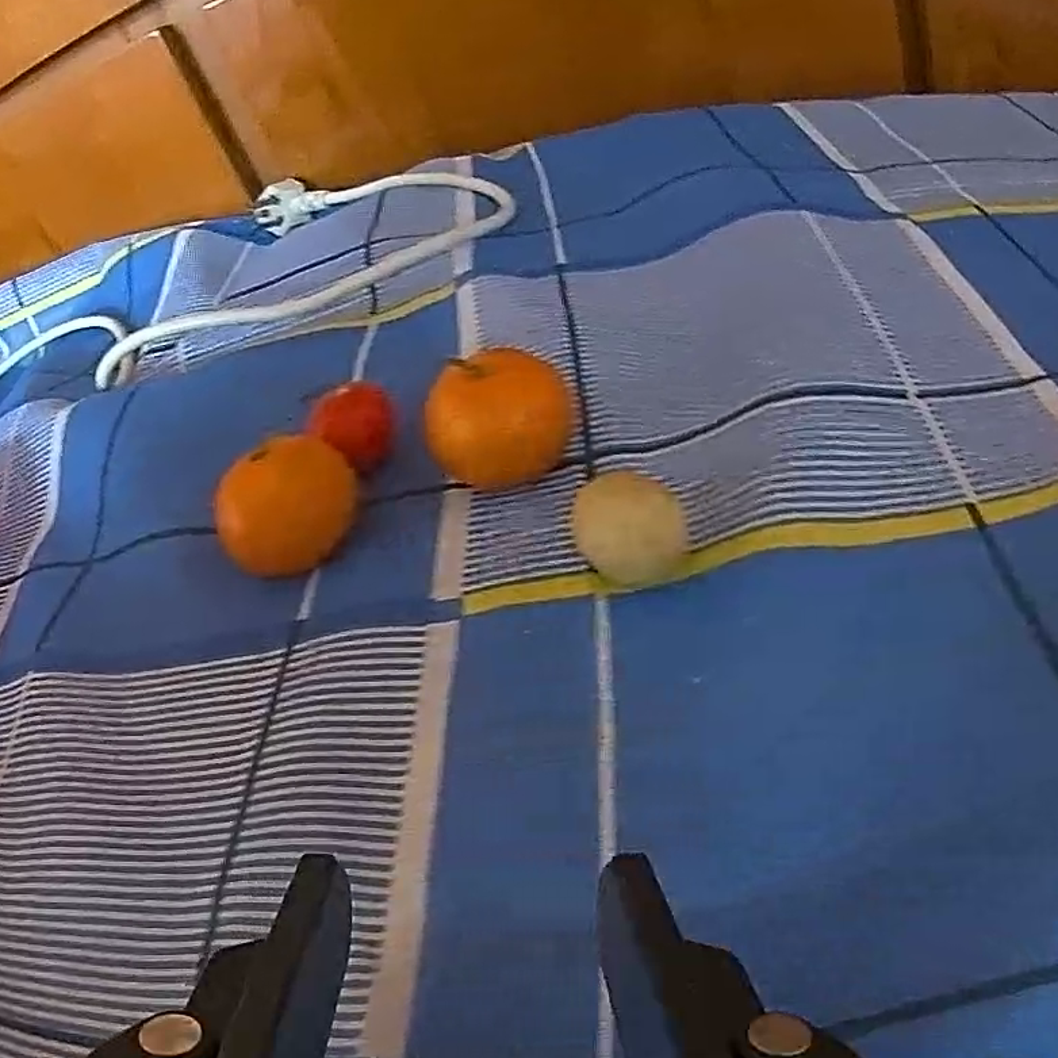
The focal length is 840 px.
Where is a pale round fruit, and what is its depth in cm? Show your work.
Pixel: (628, 528)
Endpoints: (621, 471), (637, 587)
Size in the image = √((637 − 621)² + (587 − 471)²) = 117 px
True size ≈ 2.6 cm
Distance = focal length × true size ÷ size in the image = 840 × 2.6 ÷ 117 = 18.7 cm
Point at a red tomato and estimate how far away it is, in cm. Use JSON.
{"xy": [353, 425], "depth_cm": 23.5}
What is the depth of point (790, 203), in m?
0.262
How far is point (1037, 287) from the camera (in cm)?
20.5
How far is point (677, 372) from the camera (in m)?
0.227
